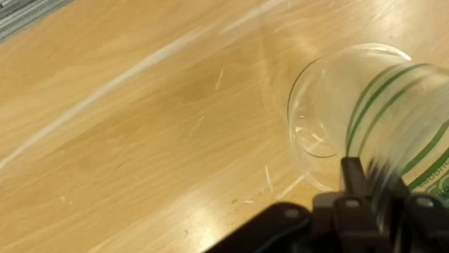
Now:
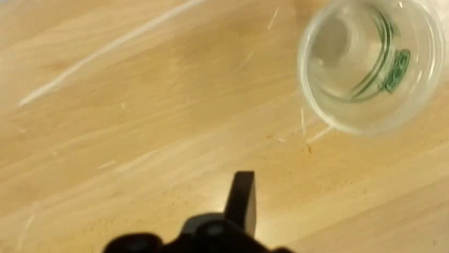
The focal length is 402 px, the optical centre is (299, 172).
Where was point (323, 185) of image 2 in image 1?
hidden
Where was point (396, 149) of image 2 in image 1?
hidden
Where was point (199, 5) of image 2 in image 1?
[133, 78]
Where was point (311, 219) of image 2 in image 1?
out of view
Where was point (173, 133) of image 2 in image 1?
[126, 217]
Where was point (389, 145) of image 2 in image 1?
hidden
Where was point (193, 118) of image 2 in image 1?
[147, 197]
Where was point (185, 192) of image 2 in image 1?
out of view
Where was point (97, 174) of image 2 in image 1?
out of view
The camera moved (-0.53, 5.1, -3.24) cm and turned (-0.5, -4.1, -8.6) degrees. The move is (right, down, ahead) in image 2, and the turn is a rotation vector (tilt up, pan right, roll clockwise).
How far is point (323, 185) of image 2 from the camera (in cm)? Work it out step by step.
Match in image 1: hidden, so can't triangulate
Depth by eye ≈ 44.2 cm
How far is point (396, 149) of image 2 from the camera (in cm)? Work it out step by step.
Match in image 1: hidden, so can't triangulate
Depth by eye ≈ 43.7 cm
